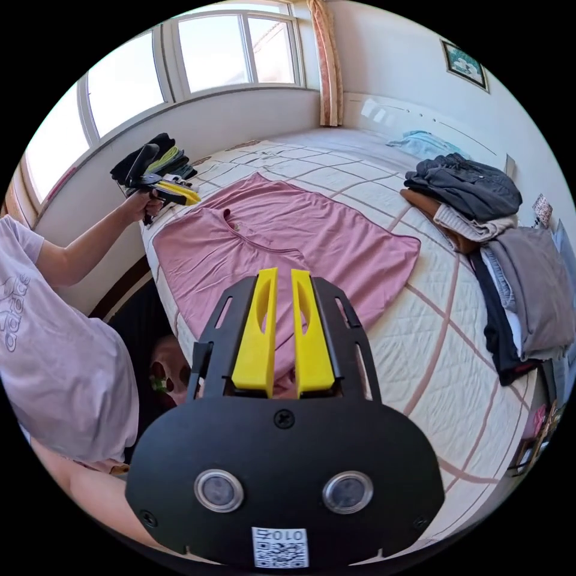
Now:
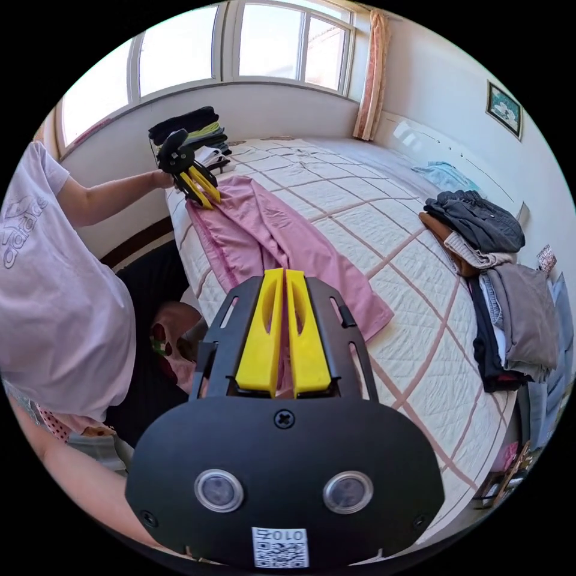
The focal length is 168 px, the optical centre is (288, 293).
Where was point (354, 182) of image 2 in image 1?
[324, 173]
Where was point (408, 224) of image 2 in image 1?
[390, 206]
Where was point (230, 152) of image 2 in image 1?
[195, 173]
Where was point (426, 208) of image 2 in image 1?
[407, 183]
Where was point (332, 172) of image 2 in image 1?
[299, 168]
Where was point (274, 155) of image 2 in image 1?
[238, 165]
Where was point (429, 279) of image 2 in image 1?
[423, 267]
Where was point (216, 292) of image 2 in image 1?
[187, 333]
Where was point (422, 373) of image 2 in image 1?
[424, 388]
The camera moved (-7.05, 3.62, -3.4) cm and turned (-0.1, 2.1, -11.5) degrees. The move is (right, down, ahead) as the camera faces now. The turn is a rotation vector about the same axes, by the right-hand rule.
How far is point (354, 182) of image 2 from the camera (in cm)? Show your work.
Same point in image 1: (324, 173)
Lens distortion: too large to triangulate
Estimated depth ≈ 58.8 cm
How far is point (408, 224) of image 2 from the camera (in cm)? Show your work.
Same point in image 1: (390, 206)
Lens distortion: too large to triangulate
Estimated depth ≈ 46.1 cm
